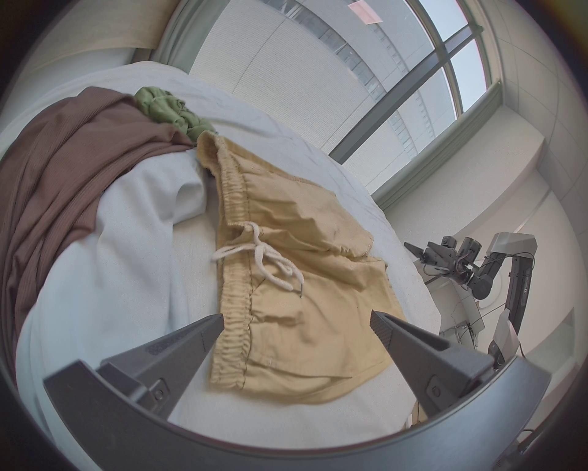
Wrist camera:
1. Farther one, the point at (326, 315) or the point at (217, 114)? Reply in plain English.
the point at (217, 114)
2. Can you tell how far the point at (416, 354) is from the camera, in centimetres? Reply in plain English.
Roughly 4.5 cm from the viewpoint.
3. I'd like the distance from the camera to the point at (316, 211). Measure in centimetres. Reply in plain English.
38.4 cm.
4. Now determine: the point at (151, 224) or the point at (354, 109), which is farther from the camera? Reply in plain English.
It would be the point at (354, 109).
5. What is the Euclidean distance between the point at (326, 315) and the point at (316, 211), in centimetres? Reply in plain English.
The distance is about 24.7 cm.
6. Tell me the distance from the camera to the point at (431, 195). Measure in centimetres. Reply in plain English.
Somewhere near 152.7 cm.
7. Please determine how far apart the point at (217, 114) and the point at (431, 195) are. Measure in centimetres. Reply in plain English.
Straight line: 223.0 cm.
